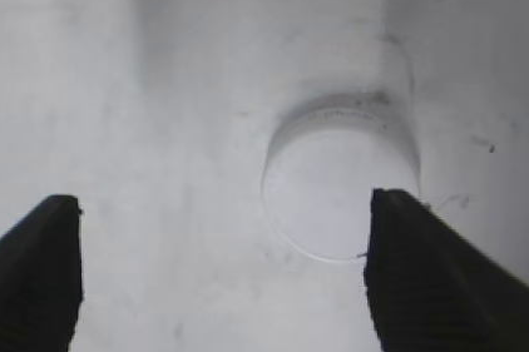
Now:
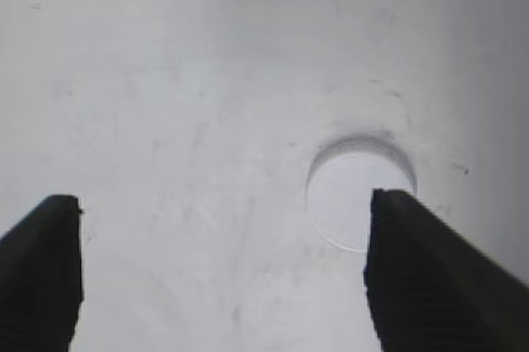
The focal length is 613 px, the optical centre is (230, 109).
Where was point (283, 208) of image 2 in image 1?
[233, 201]
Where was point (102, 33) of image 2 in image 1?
out of view
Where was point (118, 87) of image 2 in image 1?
out of view
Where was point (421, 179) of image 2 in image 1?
[427, 161]
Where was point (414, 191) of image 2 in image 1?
[417, 180]
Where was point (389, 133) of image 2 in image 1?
[381, 96]
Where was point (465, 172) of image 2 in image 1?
[492, 150]
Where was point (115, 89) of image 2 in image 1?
out of view
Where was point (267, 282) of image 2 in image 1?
[215, 295]
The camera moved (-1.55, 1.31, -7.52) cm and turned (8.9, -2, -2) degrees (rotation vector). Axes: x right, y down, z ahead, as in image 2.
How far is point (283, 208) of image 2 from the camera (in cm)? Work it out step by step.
In image 1: (233, 201)
Lens distortion: small
Corrected for the turn = (233, 201) rotated by (-8.9, 2, 2) degrees = (250, 302)
Parallax in y = 302 - 208 = 94 px
Pixels from centre = 302 - 109 = 193 px
Depth = (focal length * move down - pixels from centre * move ahead) / parallax = (613 * 1.31 - 193 * (-7.52)) / 94 = (803.03 - (-1451.36)) / 94 = 2254.39 / 94 = 24.0 cm
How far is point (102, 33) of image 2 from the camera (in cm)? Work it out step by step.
In image 1: out of view, so can't triangulate
Estimated depth: about 24.1 cm
